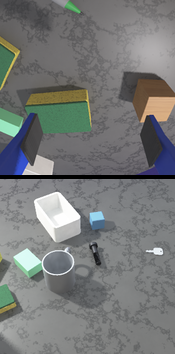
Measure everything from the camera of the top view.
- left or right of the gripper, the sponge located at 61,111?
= left
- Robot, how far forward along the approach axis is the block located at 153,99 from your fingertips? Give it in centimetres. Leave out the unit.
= 9.8
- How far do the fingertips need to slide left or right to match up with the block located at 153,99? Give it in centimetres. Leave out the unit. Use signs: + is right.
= +9.6
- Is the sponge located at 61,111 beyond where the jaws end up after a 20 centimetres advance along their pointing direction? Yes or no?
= No
